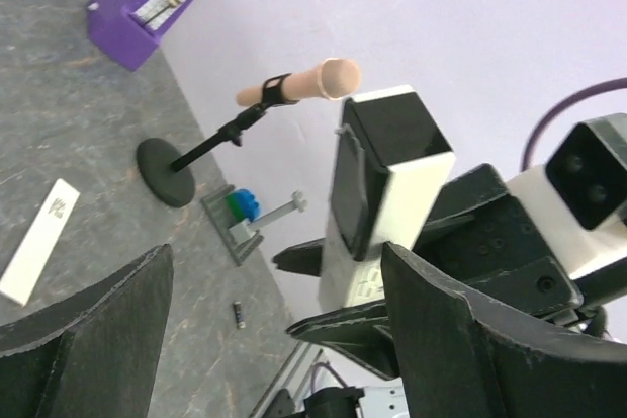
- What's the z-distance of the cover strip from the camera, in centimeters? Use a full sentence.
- Seen from the camera, the cover strip lies at a depth of 42.2 cm.
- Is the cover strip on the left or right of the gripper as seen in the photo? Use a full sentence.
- To grasp the cover strip, the jaws have to slide left.
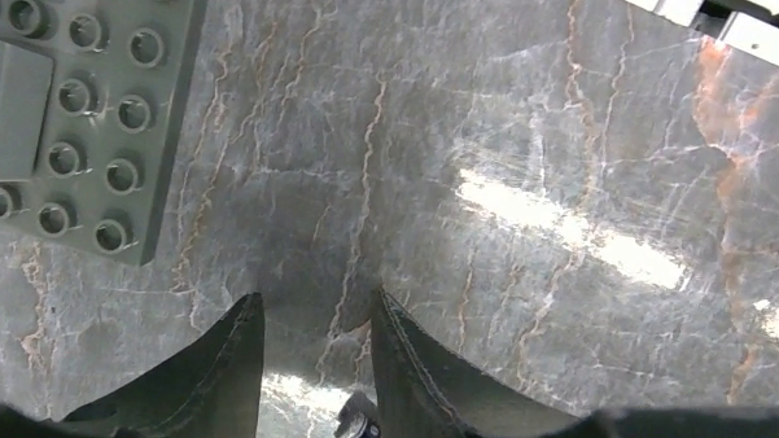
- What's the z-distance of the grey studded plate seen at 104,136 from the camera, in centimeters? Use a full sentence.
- Seen from the camera, the grey studded plate seen at 104,136 lies at a depth of 14.3 cm.
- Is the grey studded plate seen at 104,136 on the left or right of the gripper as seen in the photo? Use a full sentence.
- To grasp the grey studded plate seen at 104,136, the jaws have to slide left.
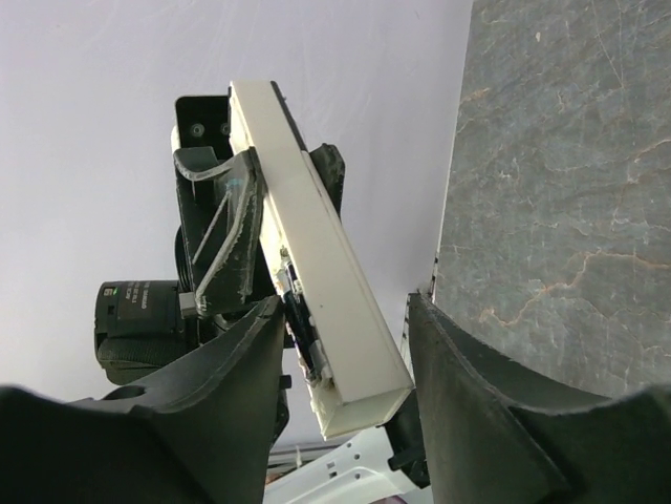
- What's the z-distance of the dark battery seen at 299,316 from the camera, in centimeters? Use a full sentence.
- Seen from the camera, the dark battery seen at 299,316 lies at a depth of 14.2 cm.
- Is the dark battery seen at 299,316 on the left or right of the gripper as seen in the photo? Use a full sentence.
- To grasp the dark battery seen at 299,316, the jaws have to slide left.
